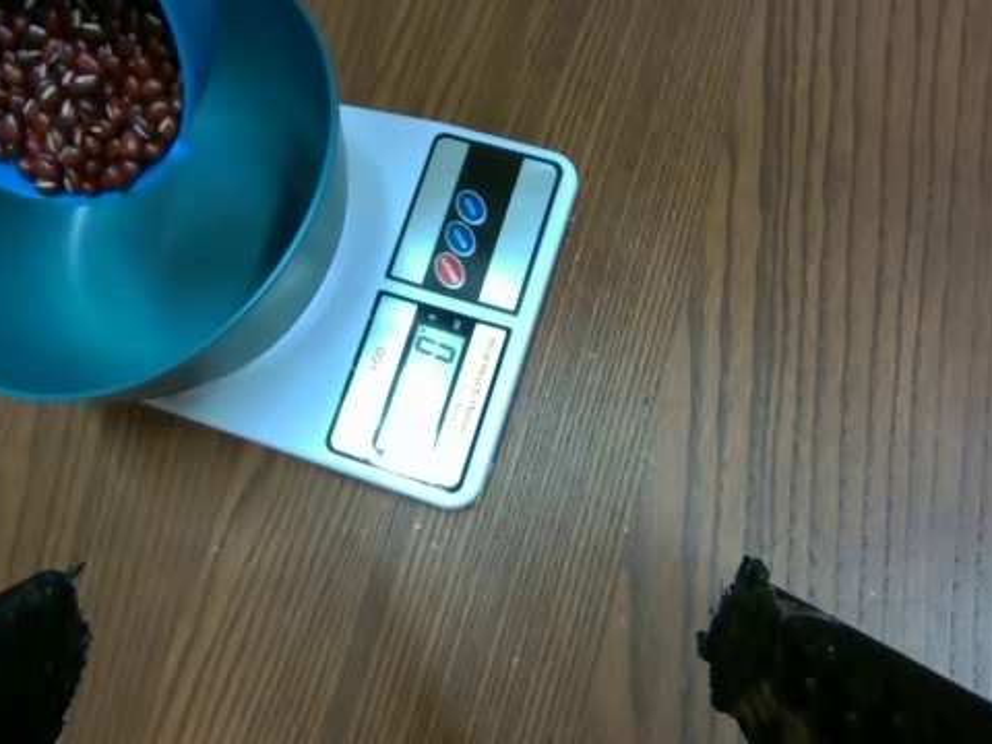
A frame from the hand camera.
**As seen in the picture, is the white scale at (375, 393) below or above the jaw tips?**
above

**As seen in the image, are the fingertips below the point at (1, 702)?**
no

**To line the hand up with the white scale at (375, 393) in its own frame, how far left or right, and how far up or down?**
left 0.5 in / down 2.0 in

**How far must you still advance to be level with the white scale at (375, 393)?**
6.4 in

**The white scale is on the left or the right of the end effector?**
left

